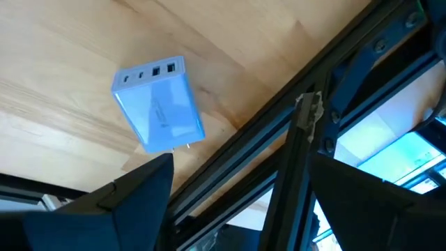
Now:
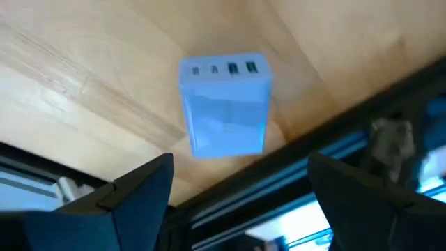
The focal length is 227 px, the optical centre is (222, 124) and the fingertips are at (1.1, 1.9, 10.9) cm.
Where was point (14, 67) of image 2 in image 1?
out of view
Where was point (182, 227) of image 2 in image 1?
[165, 224]
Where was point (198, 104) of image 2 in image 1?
[132, 107]
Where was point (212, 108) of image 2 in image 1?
[145, 108]
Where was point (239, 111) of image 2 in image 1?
[170, 107]
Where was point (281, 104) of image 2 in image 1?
[218, 96]
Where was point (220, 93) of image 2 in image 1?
[148, 94]
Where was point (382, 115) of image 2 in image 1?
[302, 91]
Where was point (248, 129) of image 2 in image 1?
[184, 120]
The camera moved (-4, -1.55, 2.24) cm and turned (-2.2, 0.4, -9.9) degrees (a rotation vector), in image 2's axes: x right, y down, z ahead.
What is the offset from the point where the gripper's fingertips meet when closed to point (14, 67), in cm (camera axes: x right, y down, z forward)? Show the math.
In image 1: out of view, so can't triangulate
Depth ≈ 11.9 cm
Right of the camera = (x - centre x) × depth / focal length = (14 - 222) × 11.9 / 227 = -10.9 cm
Down from the camera = (y - centre y) × depth / focal length = (67 - 124) × 11.9 / 227 = -3.0 cm
Offset = (right, down, depth) - fingertips = (-10.9, -3.0, 11.9) - (1.1, 1.9, 10.9) = (-12.0, -4.9, 1.0) cm
Between the fingers? no
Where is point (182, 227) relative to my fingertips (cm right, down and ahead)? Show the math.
In image 1: (165, 224)
Lens distortion: small
Without the rotation = (165, 224) rotated by (2.2, -0.4, 9.9) degrees = (149, 203)
Parallax in x = 149 - 182 = -33 px
Pixels from centre = 149 - 222 = -73 px
Depth = (focal length × move right - pixels from centre × move ahead) / parallax = (227 × (-4) - (-73) × 2.24) / (-33) = (-908 - (-163.52)) / (-33) = -744.48 / (-33) = 22.6 cm
Right of the camera = (x - centre x) × depth / focal length = (182 - 222) × 22.6 / 227 = -4.0 cm
Down from the camera = (y - centre y) × depth / focal length = (227 - 124) × 22.6 / 227 = 10.3 cm
Offset = (right, down, depth) - fingertips = (-4.0, 10.3, 22.6) - (1.1, 1.9, 10.9) = (-5.1, 8.4, 11.7) cm
Between the fingers? no
